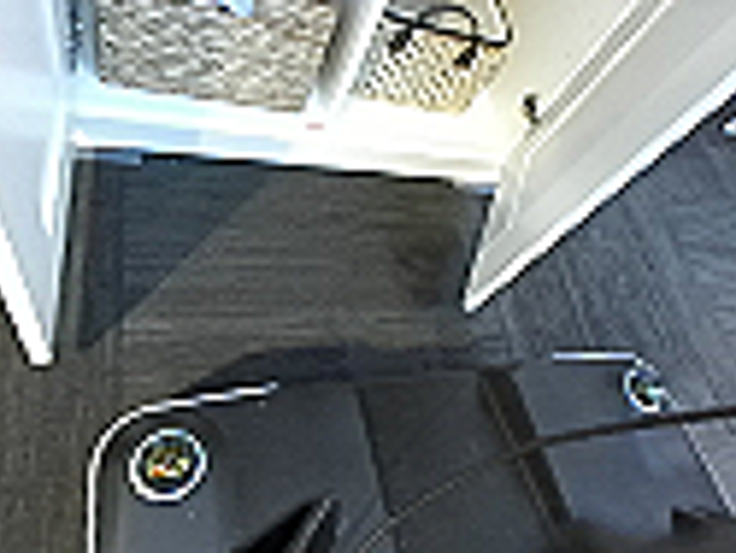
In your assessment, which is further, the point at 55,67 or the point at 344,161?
the point at 344,161

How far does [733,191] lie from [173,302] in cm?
158.9

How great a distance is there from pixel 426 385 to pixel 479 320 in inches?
15.40

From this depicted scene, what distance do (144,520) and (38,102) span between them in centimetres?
41.0

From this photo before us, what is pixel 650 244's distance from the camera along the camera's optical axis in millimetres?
1262

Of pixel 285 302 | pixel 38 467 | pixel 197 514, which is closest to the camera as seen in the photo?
pixel 197 514

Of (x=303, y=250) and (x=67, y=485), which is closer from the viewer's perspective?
(x=67, y=485)

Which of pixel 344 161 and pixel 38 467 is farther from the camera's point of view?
pixel 344 161

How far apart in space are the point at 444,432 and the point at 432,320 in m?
0.374

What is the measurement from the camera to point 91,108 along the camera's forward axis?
2.641 ft

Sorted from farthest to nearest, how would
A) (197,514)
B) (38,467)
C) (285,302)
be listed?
(285,302) → (38,467) → (197,514)

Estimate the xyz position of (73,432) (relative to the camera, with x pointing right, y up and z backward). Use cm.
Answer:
(-36.1, -19.2, -66.6)

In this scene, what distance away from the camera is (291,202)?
0.943m

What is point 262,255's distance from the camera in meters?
0.874

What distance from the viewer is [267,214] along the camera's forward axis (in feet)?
3.003

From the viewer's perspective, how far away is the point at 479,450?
57.3cm

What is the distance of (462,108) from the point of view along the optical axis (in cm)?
106.9

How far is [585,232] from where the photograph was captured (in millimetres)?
1196

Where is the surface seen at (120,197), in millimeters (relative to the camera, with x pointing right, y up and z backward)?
(-377, 121, -836)

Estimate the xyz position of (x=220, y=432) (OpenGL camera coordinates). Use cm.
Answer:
(-12.5, -13.4, -45.7)

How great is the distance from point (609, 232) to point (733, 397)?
0.453m

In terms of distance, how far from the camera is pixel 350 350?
2.786 feet

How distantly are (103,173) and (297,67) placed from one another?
34.1cm
